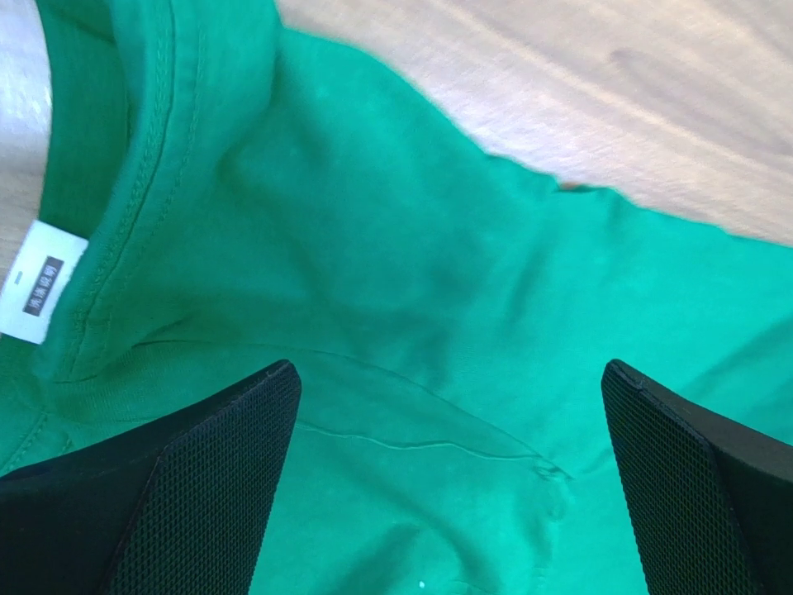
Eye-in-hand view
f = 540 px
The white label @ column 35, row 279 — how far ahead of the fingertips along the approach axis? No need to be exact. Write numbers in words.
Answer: Sixteen millimetres.
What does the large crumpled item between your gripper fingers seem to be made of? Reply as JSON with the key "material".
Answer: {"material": "fabric"}
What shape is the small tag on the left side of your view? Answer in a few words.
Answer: Roughly rectangular
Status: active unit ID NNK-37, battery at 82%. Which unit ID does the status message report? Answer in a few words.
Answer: NNK-37
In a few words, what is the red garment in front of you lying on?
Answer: It's green, on a wood-grain surface
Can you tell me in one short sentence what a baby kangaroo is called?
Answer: A baby kangaroo is called a joey.
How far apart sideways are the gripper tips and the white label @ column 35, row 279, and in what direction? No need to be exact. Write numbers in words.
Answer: One hundred twelve millimetres left.
